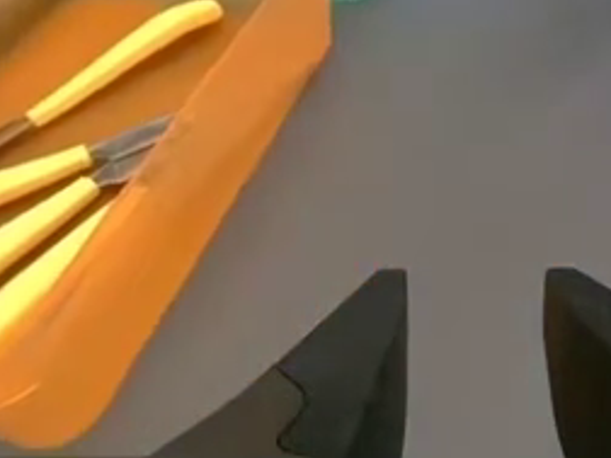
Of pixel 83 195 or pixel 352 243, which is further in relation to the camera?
pixel 83 195

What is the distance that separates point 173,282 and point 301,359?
0.769 feet

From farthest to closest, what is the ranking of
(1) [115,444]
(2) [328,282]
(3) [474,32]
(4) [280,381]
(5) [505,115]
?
(3) [474,32]
(5) [505,115]
(2) [328,282]
(1) [115,444]
(4) [280,381]

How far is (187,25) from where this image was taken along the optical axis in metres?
0.404

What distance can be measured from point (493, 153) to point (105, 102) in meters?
0.191

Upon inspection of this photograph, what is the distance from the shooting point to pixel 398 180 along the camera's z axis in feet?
1.082

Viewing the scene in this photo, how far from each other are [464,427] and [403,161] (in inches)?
4.83

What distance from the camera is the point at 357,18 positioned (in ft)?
1.329

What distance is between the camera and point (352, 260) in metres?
0.309

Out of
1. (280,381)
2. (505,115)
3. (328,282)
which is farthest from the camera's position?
(505,115)

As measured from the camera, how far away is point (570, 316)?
0.089 m

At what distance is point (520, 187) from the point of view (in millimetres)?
315

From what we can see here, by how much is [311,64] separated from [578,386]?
0.993ft

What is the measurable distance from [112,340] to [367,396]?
0.221m

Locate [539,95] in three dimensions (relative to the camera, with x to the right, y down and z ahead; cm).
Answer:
(10.7, -6.1, 34.5)

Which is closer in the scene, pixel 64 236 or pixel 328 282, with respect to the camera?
pixel 328 282

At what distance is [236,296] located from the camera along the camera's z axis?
0.309 meters

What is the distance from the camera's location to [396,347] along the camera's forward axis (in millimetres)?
83

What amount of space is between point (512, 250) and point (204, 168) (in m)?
0.122

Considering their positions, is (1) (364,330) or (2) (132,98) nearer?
(1) (364,330)

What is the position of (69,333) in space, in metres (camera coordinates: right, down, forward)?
(-0.071, 0.031, 0.254)

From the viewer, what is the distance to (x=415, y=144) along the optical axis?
34.1cm

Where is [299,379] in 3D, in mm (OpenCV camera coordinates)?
(0, 14, 74)
